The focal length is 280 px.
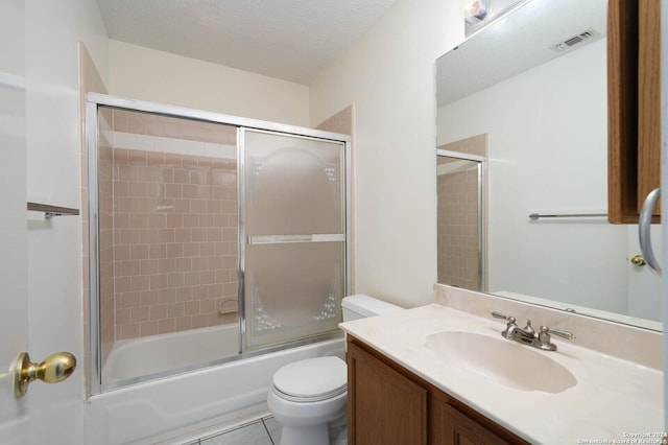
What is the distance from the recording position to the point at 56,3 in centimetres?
112

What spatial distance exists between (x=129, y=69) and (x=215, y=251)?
155cm

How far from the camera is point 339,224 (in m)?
2.16

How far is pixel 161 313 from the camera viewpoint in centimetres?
229

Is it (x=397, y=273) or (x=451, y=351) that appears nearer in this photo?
(x=451, y=351)

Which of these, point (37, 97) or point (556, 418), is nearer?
point (556, 418)

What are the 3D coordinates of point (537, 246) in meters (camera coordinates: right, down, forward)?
(0.81, 0.09, 1.11)

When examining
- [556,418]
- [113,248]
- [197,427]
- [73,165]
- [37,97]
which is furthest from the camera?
[113,248]

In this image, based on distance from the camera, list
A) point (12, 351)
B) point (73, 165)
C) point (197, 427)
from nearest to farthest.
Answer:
point (12, 351), point (73, 165), point (197, 427)

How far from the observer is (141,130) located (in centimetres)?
221

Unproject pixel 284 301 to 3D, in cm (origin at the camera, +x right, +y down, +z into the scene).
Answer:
(-34, 54, 191)

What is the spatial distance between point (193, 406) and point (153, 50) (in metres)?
2.57

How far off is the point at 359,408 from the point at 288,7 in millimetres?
2205

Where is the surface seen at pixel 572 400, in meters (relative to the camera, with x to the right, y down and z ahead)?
(0.56, 0.42, 0.66)

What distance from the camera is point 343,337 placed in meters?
2.11

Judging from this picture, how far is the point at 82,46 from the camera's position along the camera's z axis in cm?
142

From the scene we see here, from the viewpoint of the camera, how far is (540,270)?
3.58 ft

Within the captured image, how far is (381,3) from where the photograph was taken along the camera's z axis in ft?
5.63

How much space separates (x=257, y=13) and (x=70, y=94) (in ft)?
3.83

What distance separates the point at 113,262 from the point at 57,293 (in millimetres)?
1092

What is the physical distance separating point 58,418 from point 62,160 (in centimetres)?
102

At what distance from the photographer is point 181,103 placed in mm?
2295
